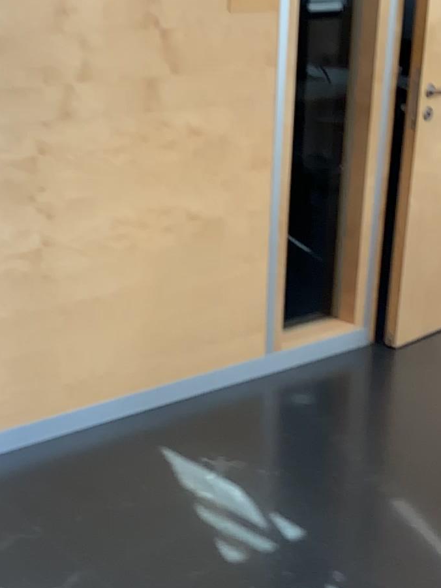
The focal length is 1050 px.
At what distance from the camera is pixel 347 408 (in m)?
3.83

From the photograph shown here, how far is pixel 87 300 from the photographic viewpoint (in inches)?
140

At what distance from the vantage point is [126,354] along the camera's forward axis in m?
3.74

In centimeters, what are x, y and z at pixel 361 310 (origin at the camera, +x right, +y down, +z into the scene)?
(59, 7, 440)

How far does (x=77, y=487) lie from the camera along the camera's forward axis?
3.21 metres

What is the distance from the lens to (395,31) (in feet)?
13.4

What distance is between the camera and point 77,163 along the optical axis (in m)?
3.40

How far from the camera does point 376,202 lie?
4.28 m

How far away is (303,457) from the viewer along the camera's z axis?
135 inches

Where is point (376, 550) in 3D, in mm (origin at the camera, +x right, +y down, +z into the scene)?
(436, 715, 2903)

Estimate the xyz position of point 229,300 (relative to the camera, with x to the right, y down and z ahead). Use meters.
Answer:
(0.03, 0.03, 4.00)

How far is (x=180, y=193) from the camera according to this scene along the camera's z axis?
12.2 ft
